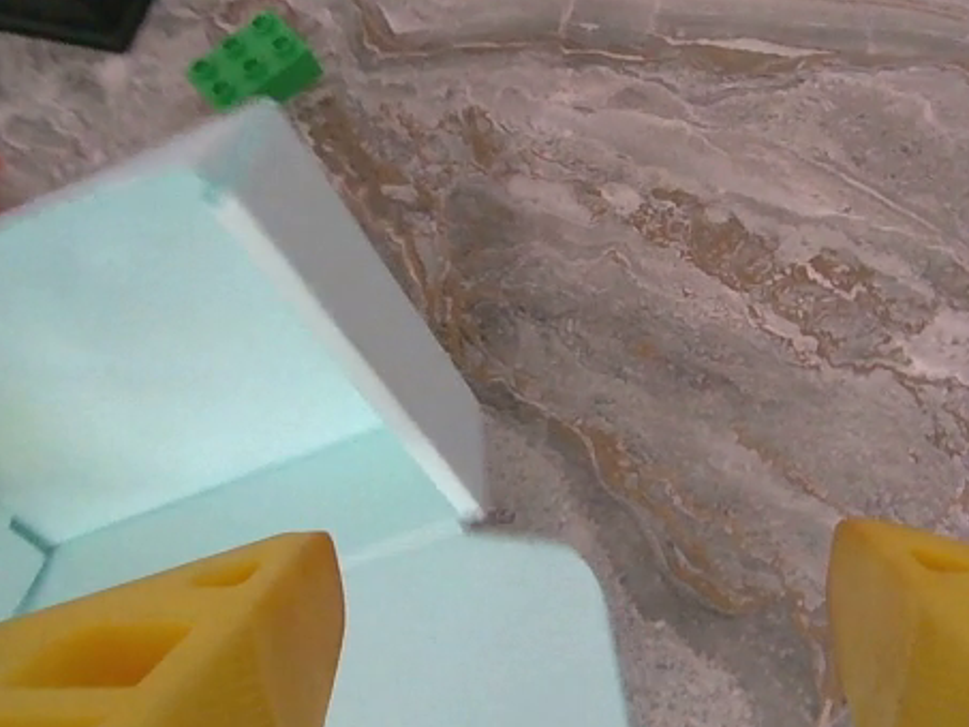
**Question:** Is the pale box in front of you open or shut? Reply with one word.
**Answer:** Open

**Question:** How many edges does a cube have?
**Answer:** Twelve edges

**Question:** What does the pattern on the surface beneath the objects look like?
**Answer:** It has a marbled, stone-like pattern of grey and pinkish tones with brown veins.

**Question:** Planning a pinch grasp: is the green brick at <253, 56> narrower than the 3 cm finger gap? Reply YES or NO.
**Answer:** NO.

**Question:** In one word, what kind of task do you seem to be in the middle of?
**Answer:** Tidying

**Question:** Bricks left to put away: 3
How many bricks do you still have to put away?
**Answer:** 3 bricks

